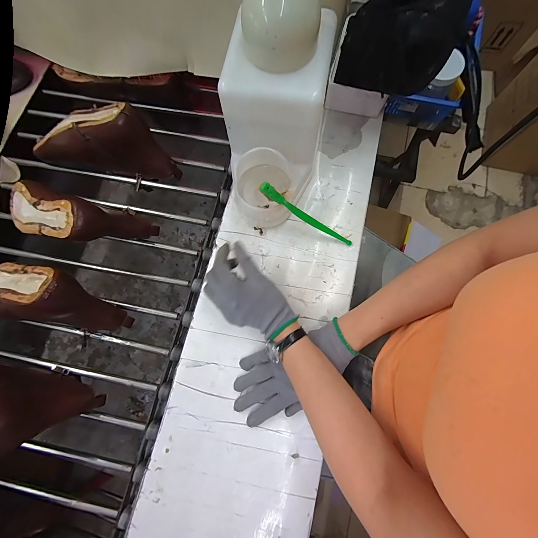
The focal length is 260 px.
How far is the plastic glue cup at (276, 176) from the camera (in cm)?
42.4
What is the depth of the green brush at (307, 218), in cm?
40.1
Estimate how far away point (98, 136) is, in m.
0.422
